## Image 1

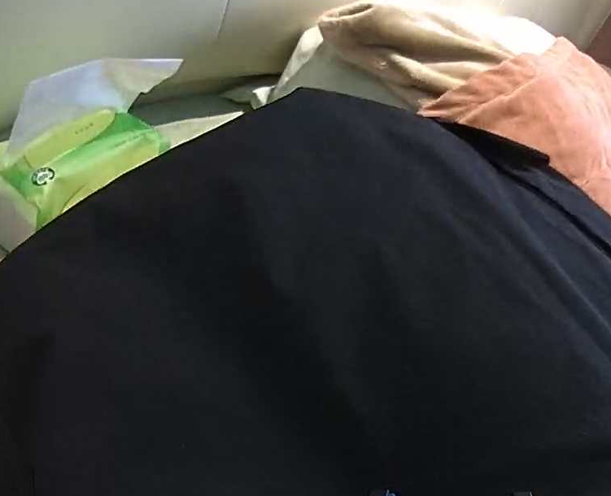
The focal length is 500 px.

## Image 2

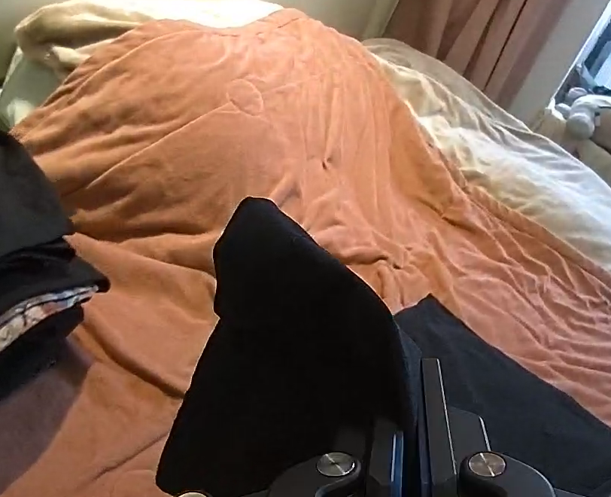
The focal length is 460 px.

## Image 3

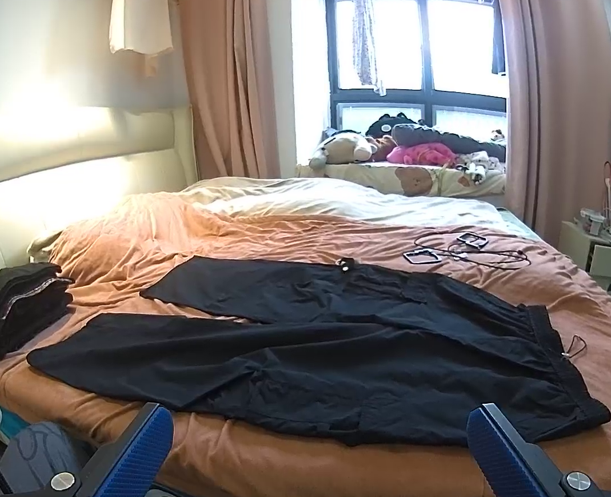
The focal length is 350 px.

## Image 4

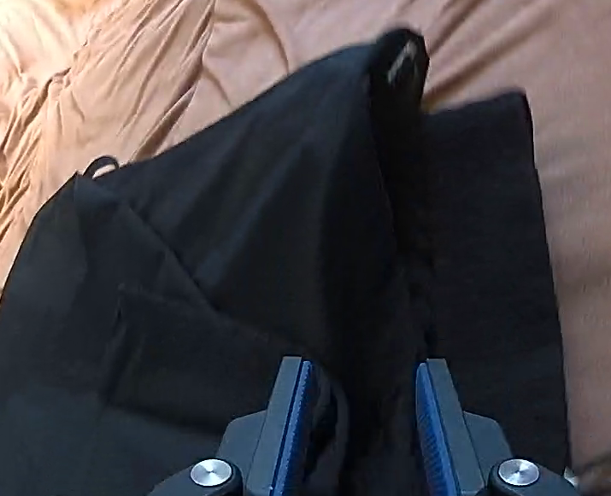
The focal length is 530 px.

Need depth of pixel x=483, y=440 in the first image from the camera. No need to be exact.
It's about 108 mm away.
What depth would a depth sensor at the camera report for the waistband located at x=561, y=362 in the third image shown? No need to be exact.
It's 339 mm away.
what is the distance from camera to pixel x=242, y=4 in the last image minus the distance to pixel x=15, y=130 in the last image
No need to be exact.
My estimate is -332 mm.
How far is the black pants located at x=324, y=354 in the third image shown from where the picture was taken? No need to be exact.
401 mm, roughly.
